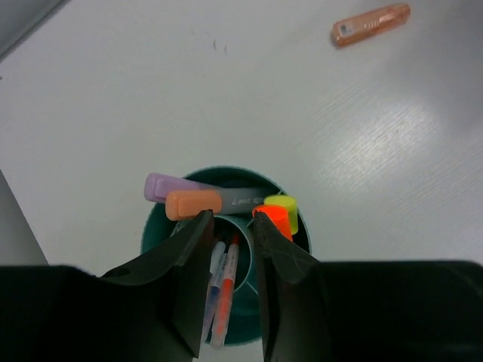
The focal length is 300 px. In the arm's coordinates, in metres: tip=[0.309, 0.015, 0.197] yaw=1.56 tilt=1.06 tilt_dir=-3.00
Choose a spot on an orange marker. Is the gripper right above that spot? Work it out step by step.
Orange marker: at (358, 28)
Where the gripper would land: (281, 224)
Gap right in the image ~ 0.095 m
Gap up in the image ~ 0.218 m
Image right, in the arm's axes = (cos(yaw), sin(yaw)) = (cos(1.56), sin(1.56)) = (0.011, 1.000)
Image up, in the arm's axes = (-sin(yaw), cos(yaw)) = (-1.000, 0.011)
Move = gap right * image right + gap up * image up = 0.095 * (0.011, 1.000) + 0.218 * (-1.000, 0.011) = (-0.217, 0.097) m
Goal = tip + move = (0.309, 0.015) + (-0.217, 0.097) = (0.092, 0.112) m
Length of the move = sqrt((-0.217)**2 + 0.097**2) = 0.238 m
Lined up (within 0.02 m)? 0.238 >= 0.02, so no
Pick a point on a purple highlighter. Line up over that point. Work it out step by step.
Purple highlighter: at (160, 184)
Where the gripper would land: (281, 224)
Gap right in the image ~ -0.076 m
Gap up in the image ~ 0.029 m
Image right, in the arm's axes = (cos(yaw), sin(yaw)) = (cos(1.56), sin(1.56)) = (0.011, 1.000)
Image up, in the arm's axes = (-sin(yaw), cos(yaw)) = (-1.000, 0.011)
Move = gap right * image right + gap up * image up = -0.076 * (0.011, 1.000) + 0.029 * (-1.000, 0.011) = (-0.030, -0.076) m
Goal = tip + move = (0.309, 0.015) + (-0.030, -0.076) = (0.279, -0.061) m
Length of the move = sqrt((-0.030)**2 + (-0.076)**2) = 0.082 m
Lined up before moving (within 0.02 m)? 0.082 >= 0.02, so no
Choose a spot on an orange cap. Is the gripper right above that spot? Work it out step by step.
Orange cap: at (183, 204)
Where the gripper would land: (281, 224)
Gap right in the image ~ -0.056 m
Gap up in the image ~ 0.013 m
Image right, in the arm's axes = (cos(yaw), sin(yaw)) = (cos(1.56), sin(1.56)) = (0.011, 1.000)
Image up, in the arm's axes = (-sin(yaw), cos(yaw)) = (-1.000, 0.011)
Move = gap right * image right + gap up * image up = -0.056 * (0.011, 1.000) + 0.013 * (-1.000, 0.011) = (-0.014, -0.056) m
Goal = tip + move = (0.309, 0.015) + (-0.014, -0.056) = (0.295, -0.041) m
Length of the move = sqrt((-0.014)**2 + (-0.056)**2) = 0.058 m
Lined up (within 0.02 m)? 0.058 >= 0.02, so no
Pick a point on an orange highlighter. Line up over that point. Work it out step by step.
Orange highlighter: at (222, 317)
Where the gripper would land: (281, 224)
Gap right in the image ~ -0.025 m
Gap up in the image ~ -0.066 m
Image right, in the arm's axes = (cos(yaw), sin(yaw)) = (cos(1.56), sin(1.56)) = (0.011, 1.000)
Image up, in the arm's axes = (-sin(yaw), cos(yaw)) = (-1.000, 0.011)
Move = gap right * image right + gap up * image up = -0.025 * (0.011, 1.000) + (-0.066) * (-1.000, 0.011) = (0.066, -0.026) m
Goal = tip + move = (0.309, 0.015) + (0.066, -0.026) = (0.375, -0.011) m
Length of the move = sqrt(0.066**2 + (-0.026)**2) = 0.071 m
Lined up before moving (within 0.02 m)? 0.071 >= 0.02, so no
